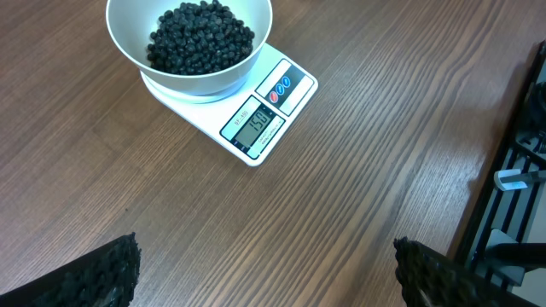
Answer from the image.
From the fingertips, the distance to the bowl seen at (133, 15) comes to 32cm.
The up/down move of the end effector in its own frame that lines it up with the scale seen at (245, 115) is 3cm down.
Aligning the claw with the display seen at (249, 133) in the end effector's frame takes 3cm left and 5cm down.
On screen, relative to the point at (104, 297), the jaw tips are higher.
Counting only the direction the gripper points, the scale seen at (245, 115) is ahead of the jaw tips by 26cm.
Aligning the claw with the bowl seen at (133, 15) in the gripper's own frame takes 16cm left and 8cm up.
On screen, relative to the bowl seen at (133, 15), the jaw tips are lower.
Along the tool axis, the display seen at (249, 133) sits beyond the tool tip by 24cm.
